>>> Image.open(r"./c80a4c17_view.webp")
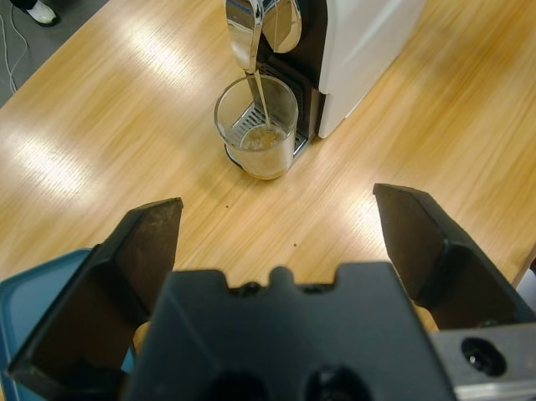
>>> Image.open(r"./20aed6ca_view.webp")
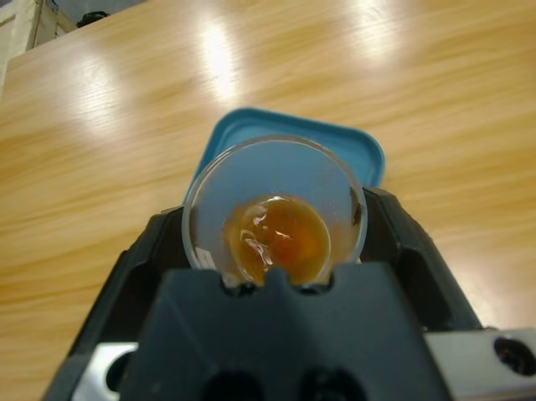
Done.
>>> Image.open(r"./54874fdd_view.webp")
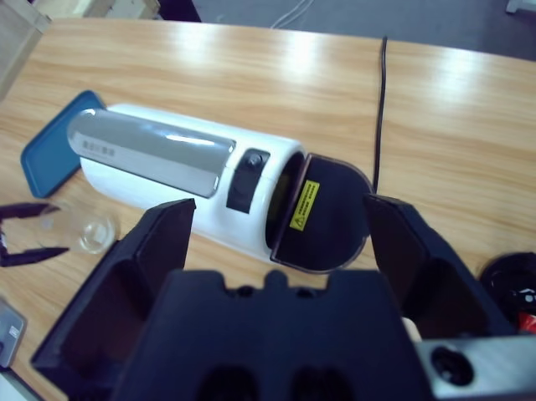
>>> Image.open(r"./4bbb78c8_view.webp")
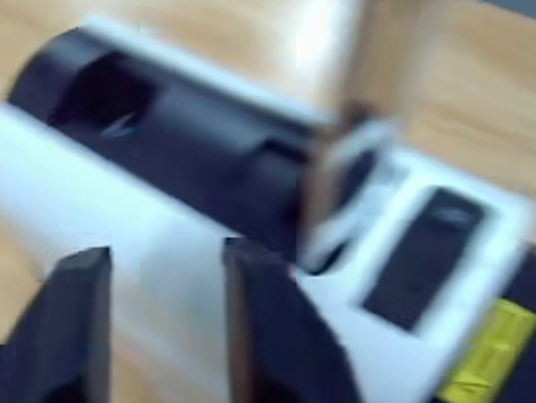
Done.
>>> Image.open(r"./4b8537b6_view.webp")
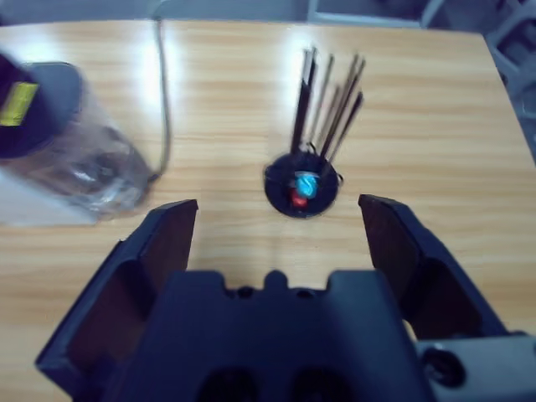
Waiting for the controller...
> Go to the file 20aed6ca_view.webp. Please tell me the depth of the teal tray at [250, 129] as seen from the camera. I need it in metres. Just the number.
0.27
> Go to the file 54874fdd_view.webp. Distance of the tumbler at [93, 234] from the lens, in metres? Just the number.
0.47
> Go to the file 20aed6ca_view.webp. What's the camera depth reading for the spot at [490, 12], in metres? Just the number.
0.24
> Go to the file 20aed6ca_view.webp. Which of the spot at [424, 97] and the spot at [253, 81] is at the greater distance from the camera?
spot at [253, 81]
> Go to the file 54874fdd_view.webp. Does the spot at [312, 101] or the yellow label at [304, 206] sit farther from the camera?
spot at [312, 101]
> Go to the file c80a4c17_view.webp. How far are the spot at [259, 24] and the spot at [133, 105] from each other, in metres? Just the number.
0.27
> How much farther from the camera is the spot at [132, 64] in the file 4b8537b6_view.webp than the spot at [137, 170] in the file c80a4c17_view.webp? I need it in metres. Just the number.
0.11
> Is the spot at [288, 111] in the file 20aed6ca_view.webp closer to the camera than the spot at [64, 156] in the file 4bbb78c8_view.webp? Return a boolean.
false
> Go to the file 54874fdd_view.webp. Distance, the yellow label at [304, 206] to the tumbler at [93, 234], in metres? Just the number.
0.45
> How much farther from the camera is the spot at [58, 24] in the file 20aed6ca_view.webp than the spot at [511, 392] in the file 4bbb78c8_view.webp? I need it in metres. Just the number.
0.51
